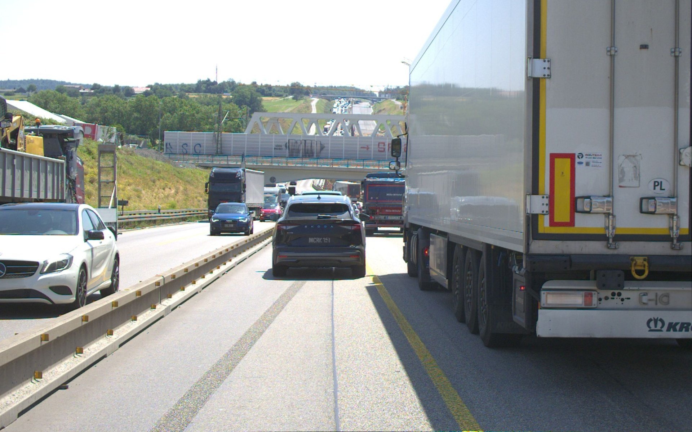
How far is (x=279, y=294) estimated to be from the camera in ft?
63.2

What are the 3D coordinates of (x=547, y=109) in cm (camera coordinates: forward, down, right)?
(904, -75, 149)

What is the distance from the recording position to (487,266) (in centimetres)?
1322

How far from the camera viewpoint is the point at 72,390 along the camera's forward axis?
955 cm

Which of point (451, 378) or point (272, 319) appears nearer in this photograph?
point (451, 378)

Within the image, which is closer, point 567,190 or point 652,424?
point 652,424

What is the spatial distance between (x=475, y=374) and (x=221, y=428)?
3.16 metres

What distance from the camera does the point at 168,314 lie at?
1496cm

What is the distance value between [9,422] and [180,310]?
27.2 ft

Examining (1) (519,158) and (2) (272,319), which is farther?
(2) (272,319)

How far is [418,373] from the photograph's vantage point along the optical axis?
35.1 ft

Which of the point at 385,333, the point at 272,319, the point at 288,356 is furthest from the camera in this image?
the point at 272,319

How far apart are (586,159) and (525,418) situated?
1933 mm

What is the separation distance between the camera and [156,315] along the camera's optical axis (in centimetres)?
1439

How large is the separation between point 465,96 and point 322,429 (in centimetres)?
742

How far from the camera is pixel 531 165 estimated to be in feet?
31.7

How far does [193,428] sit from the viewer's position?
26.6 ft

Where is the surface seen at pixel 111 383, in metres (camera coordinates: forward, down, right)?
(9.98, 1.38, -1.88)

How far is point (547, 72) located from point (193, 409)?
3.53 metres

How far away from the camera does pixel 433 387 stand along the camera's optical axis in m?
9.94

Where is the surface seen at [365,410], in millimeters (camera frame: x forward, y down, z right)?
(8998, 1438, 157)

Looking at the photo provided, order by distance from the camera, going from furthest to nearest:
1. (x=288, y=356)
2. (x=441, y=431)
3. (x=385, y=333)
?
(x=385, y=333), (x=288, y=356), (x=441, y=431)

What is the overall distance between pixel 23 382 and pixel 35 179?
1830cm
